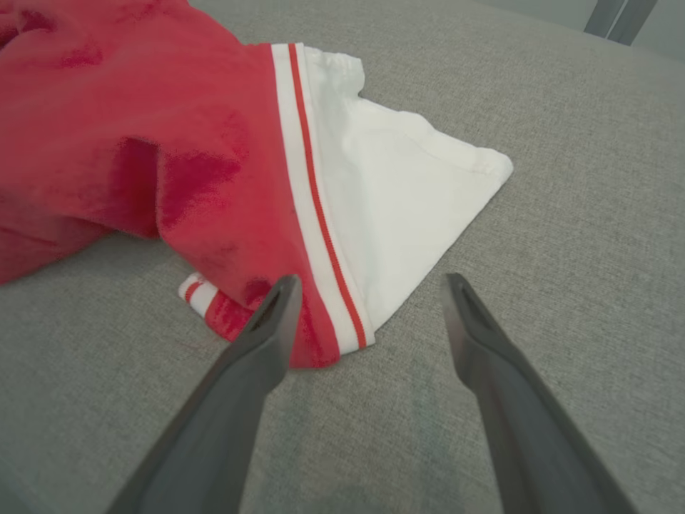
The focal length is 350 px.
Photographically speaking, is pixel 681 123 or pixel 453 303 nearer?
pixel 453 303

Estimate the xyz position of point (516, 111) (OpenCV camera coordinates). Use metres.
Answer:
(0.112, -0.094, 0.220)

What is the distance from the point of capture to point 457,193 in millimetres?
182

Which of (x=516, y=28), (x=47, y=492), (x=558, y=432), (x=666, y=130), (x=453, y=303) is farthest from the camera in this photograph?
(x=516, y=28)

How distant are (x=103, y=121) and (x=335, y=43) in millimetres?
182

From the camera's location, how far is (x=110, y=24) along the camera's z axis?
0.204 meters

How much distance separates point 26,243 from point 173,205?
8.4cm

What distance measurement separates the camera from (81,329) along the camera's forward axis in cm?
17.3

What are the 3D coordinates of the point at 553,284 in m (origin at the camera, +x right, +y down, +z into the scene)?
(0.099, 0.013, 0.160)

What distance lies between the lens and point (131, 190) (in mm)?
148

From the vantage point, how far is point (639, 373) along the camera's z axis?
0.140 metres

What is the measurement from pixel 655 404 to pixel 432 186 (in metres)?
0.136

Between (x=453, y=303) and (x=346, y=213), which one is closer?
(x=453, y=303)

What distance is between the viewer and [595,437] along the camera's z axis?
0.131 metres

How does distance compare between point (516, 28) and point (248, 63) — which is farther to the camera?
point (516, 28)

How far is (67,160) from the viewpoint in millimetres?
140

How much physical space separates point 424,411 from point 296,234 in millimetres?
88

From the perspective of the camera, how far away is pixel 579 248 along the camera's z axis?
0.551 feet

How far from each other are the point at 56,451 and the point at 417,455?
0.161 m

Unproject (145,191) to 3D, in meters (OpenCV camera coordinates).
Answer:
(-0.084, -0.028, 0.151)

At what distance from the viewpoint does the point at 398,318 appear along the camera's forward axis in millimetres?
158

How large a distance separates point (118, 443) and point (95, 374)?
0.034 metres

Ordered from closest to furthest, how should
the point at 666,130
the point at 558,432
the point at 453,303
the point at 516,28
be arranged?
1. the point at 558,432
2. the point at 453,303
3. the point at 666,130
4. the point at 516,28
